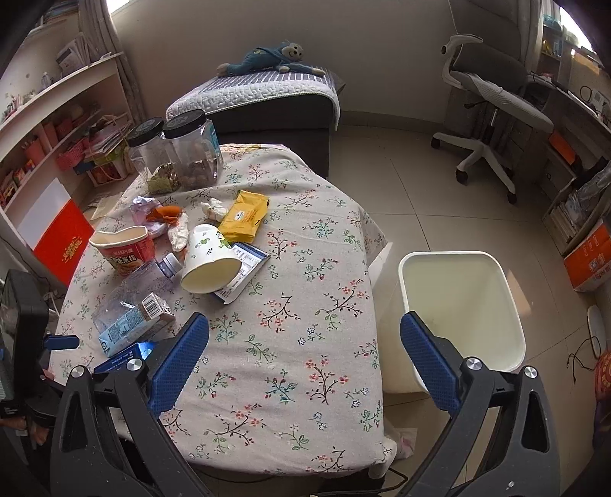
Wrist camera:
Measured from the camera, the closer of the spot at pixel <458, 340> and the spot at pixel <362, 148> is the spot at pixel <458, 340>.
Looking through the camera, the spot at pixel <275, 437> is about 0.204 meters away.
The spot at pixel <280, 64> is farther from the camera than the spot at pixel <297, 337> by 0.453 meters.
A straight line from the spot at pixel <280, 64> to the spot at pixel <273, 232> would be 0.805 meters long.
From the lens, the spot at pixel <359, 131> is about 1.180 meters away.
